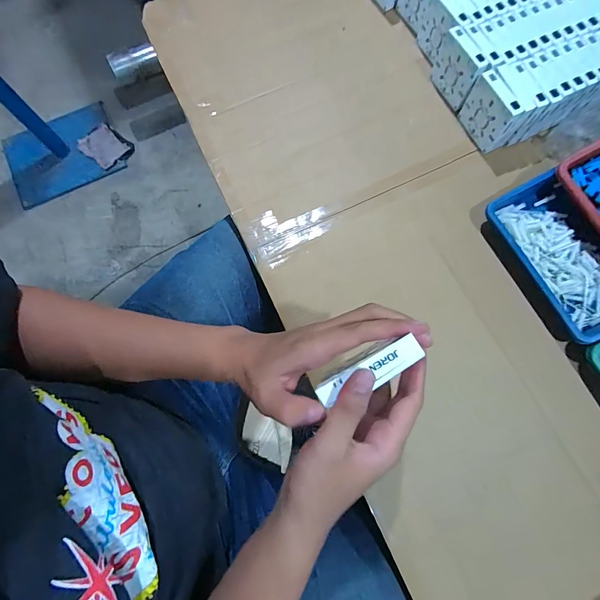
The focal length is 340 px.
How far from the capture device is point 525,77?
50.1cm

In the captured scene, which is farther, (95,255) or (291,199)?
(95,255)

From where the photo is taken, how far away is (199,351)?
1.082 ft

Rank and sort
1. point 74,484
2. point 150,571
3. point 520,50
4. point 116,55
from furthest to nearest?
point 116,55
point 520,50
point 150,571
point 74,484

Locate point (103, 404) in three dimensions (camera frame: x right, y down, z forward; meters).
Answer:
(-0.193, 0.102, 0.332)

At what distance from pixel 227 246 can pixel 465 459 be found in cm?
48.9

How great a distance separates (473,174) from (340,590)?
24.47 inches

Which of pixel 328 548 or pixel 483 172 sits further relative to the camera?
pixel 483 172

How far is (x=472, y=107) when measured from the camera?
54.7 centimetres

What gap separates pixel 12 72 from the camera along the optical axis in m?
1.66

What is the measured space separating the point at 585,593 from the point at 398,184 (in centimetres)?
58.5

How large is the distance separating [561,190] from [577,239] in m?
0.08

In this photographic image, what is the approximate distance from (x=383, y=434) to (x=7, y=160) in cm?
196.1

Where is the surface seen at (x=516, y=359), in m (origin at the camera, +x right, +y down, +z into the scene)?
(0.344, 0.095, 0.536)

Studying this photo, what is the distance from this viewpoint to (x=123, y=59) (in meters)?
1.23

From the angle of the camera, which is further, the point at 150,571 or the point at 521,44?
the point at 521,44

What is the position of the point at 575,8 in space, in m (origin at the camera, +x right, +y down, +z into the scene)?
(0.429, -0.454, 0.526)

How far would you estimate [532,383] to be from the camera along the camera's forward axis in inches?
20.29

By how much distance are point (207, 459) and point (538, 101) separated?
0.65 meters

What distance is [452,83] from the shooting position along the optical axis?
22.55 inches

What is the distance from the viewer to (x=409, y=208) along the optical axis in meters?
0.56

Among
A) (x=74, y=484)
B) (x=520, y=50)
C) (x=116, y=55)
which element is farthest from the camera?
(x=116, y=55)

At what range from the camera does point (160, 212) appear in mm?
1380
